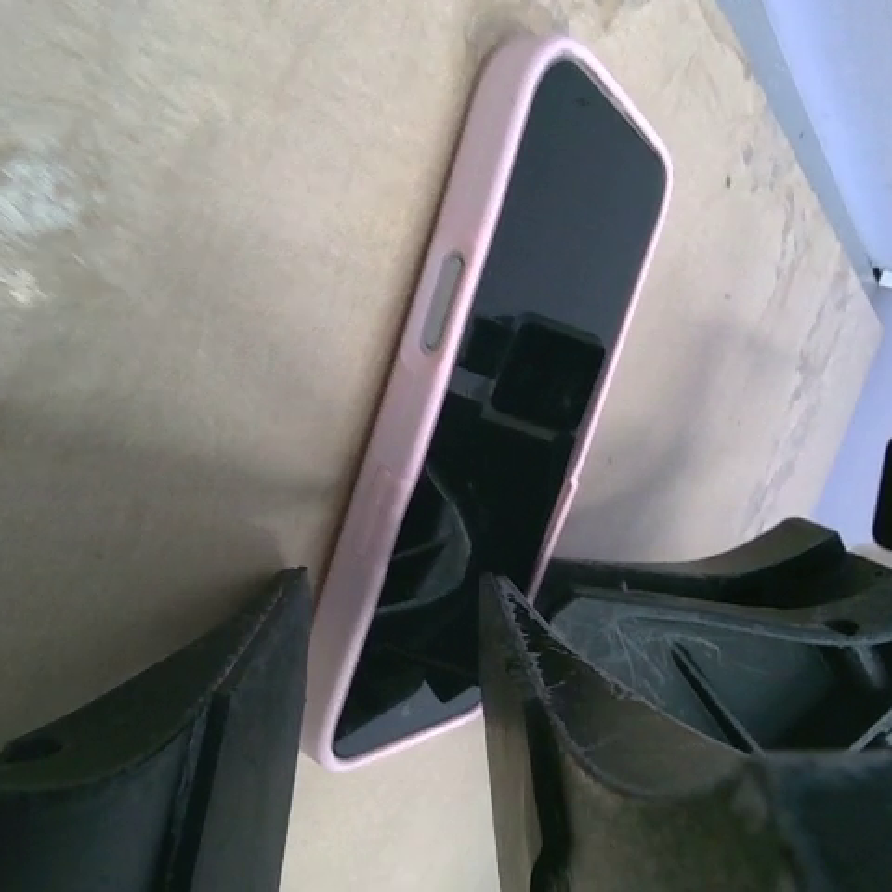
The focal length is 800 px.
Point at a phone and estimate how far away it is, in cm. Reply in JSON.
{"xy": [558, 190], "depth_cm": 15.6}
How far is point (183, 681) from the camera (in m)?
0.091
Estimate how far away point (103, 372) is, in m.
0.105
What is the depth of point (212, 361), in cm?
11.9
